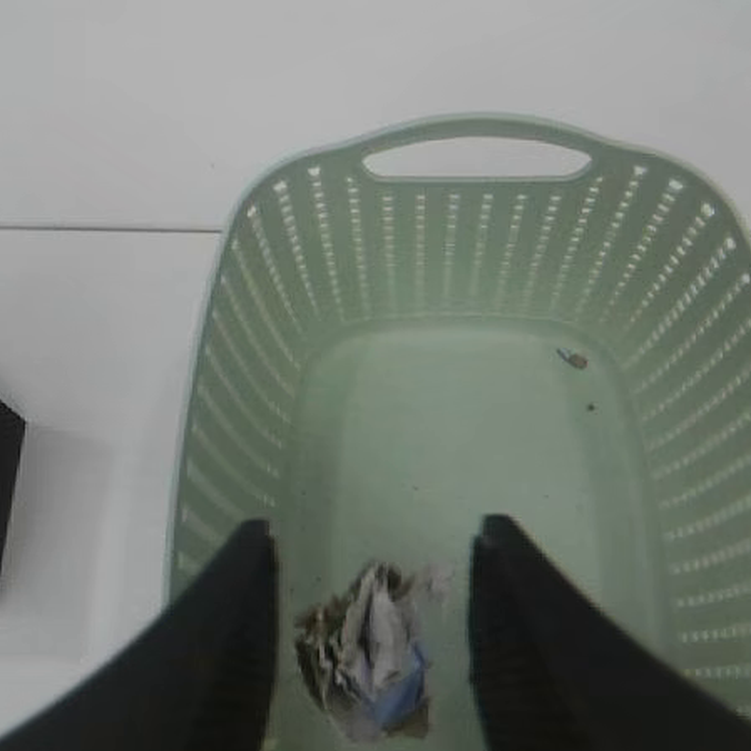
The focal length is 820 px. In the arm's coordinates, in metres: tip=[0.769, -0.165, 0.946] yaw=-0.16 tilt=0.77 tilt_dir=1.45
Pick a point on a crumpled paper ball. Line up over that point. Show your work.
Crumpled paper ball: pixel (367, 669)
Going straight down, the gripper lands at: (382, 607)
Gap right in the image: about -0.005 m
Gap up in the image: about -0.018 m
Image right, in the arm's axes = (cos(yaw), sin(yaw)) = (cos(-0.16), sin(-0.16)) = (0.987, -0.159)
Image up, in the arm's axes = (-sin(yaw), cos(yaw)) = (0.159, 0.987)
Move = gap right * image right + gap up * image up = -0.005 * (0.987, -0.159) + (-0.018) * (0.159, 0.987) = (-0.008, -0.017) m
New position = tip + move = (0.769, -0.165) + (-0.008, -0.017) = (0.761, -0.182) m
Distance to move = sqrt((-0.008)^2 + (-0.017)^2) = 0.019 m
Already lined up (within 0.02 m)? 0.019 < 0.02, so yes
